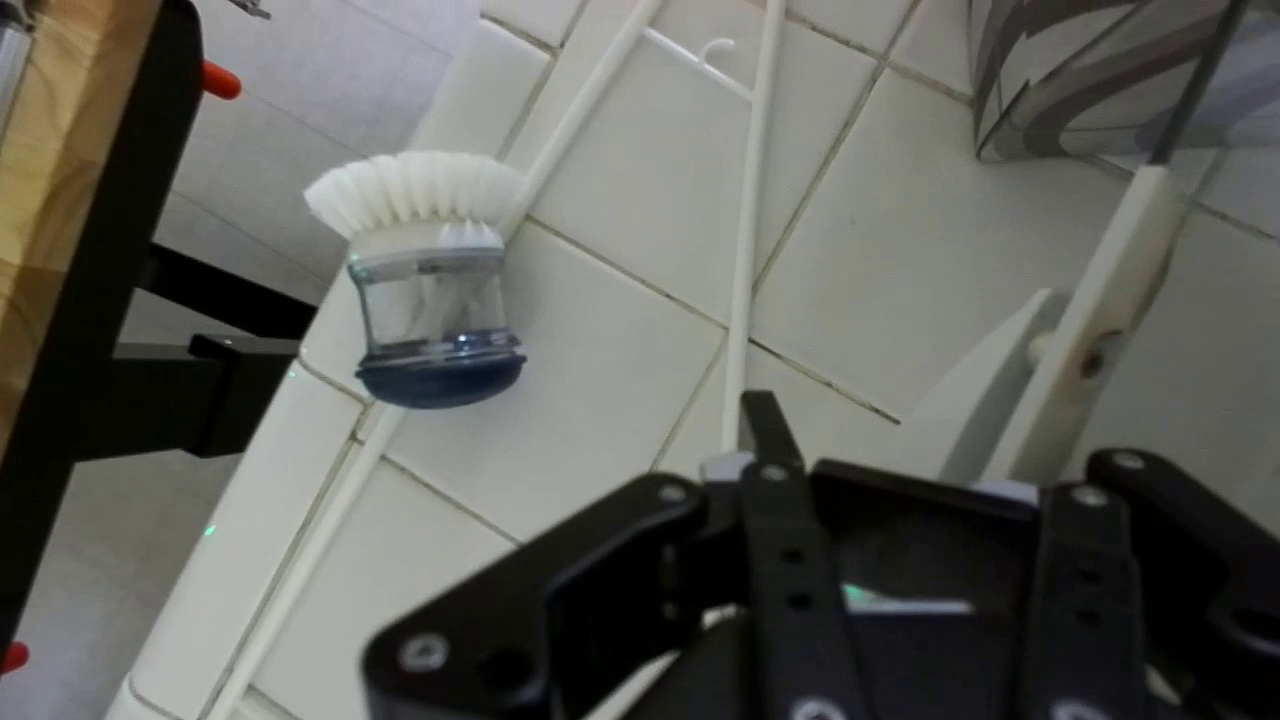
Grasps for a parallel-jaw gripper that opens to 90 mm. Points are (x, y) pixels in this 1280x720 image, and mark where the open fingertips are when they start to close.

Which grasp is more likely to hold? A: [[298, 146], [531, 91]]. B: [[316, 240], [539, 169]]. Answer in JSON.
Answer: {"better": "B", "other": "misses"}

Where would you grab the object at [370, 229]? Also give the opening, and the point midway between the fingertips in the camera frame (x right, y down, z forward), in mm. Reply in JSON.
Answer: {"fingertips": [[329, 305], [563, 254]], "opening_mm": 89, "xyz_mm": [-70, -28, 259]}

